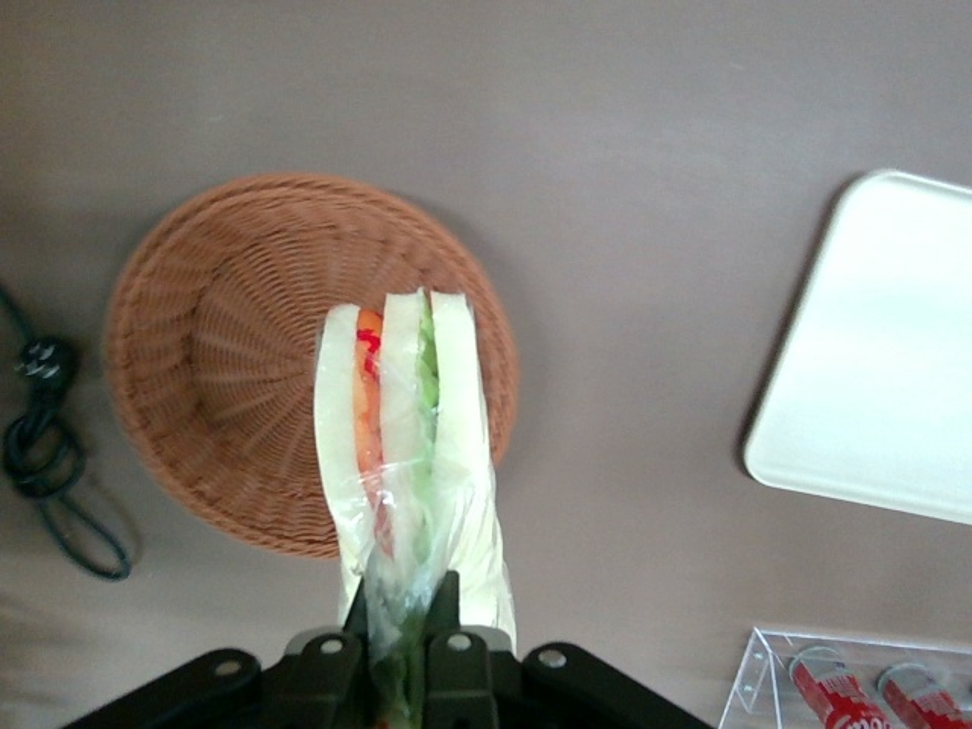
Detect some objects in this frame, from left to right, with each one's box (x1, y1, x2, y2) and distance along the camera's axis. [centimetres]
black power cord: [0, 287, 131, 582], 48.7 cm
brown wicker basket: [106, 175, 518, 557], 45.1 cm
clear acrylic box: [718, 629, 972, 729], 59.1 cm
white tray: [744, 172, 972, 522], 49.6 cm
red soda can: [788, 645, 890, 729], 56.3 cm

